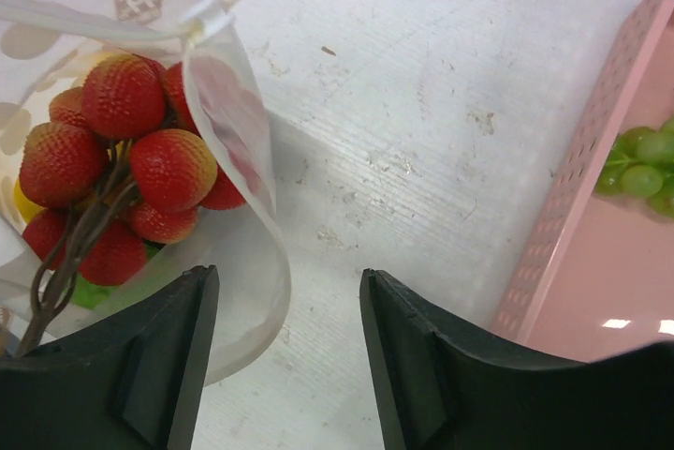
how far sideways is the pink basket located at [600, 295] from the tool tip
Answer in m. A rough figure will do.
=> Right 0.20 metres
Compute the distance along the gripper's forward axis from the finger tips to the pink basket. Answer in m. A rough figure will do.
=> Approximately 0.05 metres
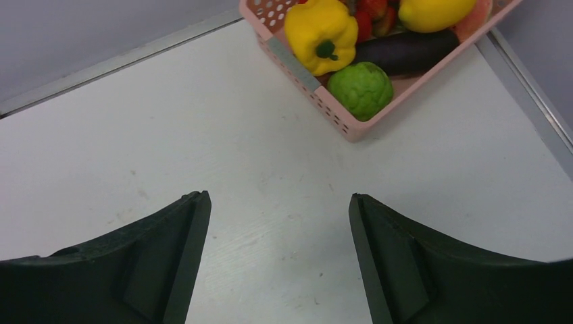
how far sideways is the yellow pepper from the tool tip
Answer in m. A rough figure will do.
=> Right 0.04 metres
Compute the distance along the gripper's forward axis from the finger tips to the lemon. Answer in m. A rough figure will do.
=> Approximately 0.24 metres
